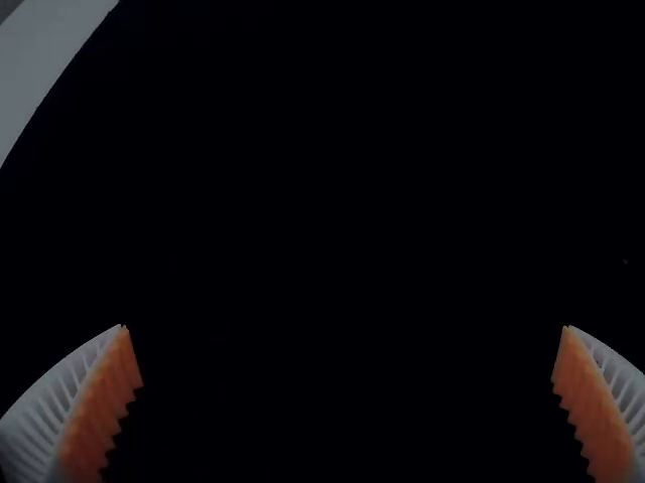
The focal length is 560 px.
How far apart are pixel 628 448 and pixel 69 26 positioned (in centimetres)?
48.7

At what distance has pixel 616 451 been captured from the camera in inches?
3.48

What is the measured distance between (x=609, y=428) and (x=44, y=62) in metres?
0.435

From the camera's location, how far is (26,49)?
14.86 inches

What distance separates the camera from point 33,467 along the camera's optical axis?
83 millimetres

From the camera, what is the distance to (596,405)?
0.098 m

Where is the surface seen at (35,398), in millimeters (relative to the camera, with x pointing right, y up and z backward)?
(-67, -31, -95)

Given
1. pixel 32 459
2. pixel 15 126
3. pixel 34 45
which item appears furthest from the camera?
pixel 34 45

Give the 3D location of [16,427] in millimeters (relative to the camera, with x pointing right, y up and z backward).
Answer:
(-68, -36, -87)

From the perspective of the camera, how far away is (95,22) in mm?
381

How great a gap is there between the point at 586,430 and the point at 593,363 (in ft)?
0.048

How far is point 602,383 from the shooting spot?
9.7 centimetres

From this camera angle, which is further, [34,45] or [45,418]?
[34,45]

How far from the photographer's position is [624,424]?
88mm

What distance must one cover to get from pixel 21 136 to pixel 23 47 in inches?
7.25

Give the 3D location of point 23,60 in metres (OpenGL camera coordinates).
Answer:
(-0.280, 0.163, -0.364)

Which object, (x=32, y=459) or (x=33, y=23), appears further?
(x=33, y=23)

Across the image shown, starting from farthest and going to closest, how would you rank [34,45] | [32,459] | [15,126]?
1. [34,45]
2. [15,126]
3. [32,459]

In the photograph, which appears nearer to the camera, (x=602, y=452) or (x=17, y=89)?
(x=602, y=452)

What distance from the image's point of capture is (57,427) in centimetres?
9.3

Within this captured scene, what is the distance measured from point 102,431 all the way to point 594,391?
0.106 m

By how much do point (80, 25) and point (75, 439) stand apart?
1.350 ft

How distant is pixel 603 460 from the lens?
0.305ft
